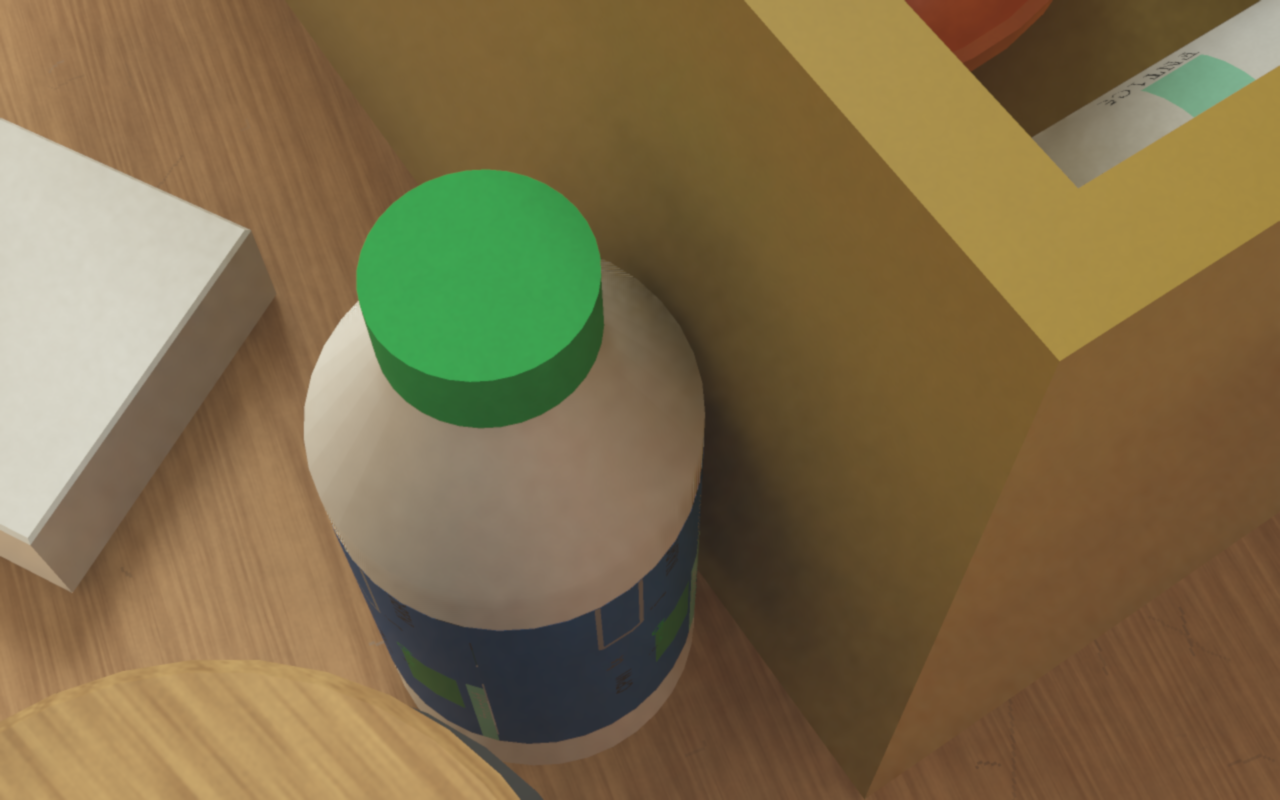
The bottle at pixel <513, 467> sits 22.4 cm from the camera.
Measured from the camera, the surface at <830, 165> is 18.0 cm away.
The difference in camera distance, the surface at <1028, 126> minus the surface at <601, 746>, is 5.8 cm.
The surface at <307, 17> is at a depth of 38.0 cm.
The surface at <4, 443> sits 31.5 cm from the camera.
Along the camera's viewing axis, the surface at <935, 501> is 20.4 cm out.
